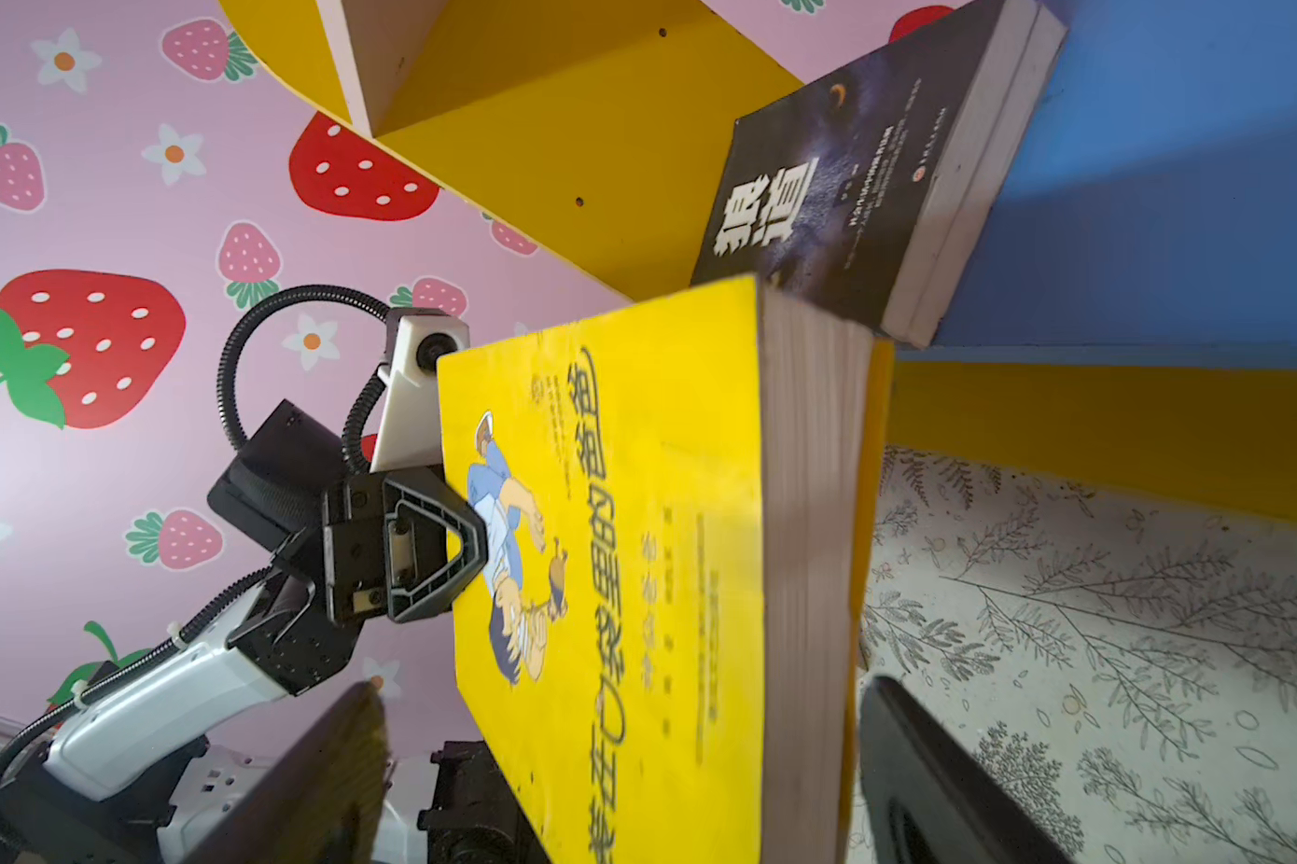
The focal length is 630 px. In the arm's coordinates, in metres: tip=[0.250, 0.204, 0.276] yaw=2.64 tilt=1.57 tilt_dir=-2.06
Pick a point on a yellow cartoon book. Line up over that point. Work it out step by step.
Yellow cartoon book: at (661, 441)
Going straight down, the gripper lands at: (761, 786)
Offset right in the image ≈ 0.019 m (measured in the arm's xy plane; from this camera angle, the point appears left of the landing spot)
Offset up in the image ≈ 0.041 m
Image right, in the arm's axes = (cos(yaw), sin(yaw)) = (cos(2.64), sin(2.64)) = (-0.877, 0.481)
Image up, in the arm's axes = (-sin(yaw), cos(yaw)) = (-0.481, -0.877)
Move = offset right × image right + offset up × image up = 0.019 × (-0.877, 0.481) + 0.041 × (-0.481, -0.877) = (-0.036, -0.027) m
Target = tip + move = (0.250, 0.204) + (-0.036, -0.027) = (0.214, 0.177) m
Length of the move = √((-0.036)² + (-0.027)²) = 0.045 m
Lined up to begin with (within 0.02 m)? 0.045 ≥ 0.02, so no
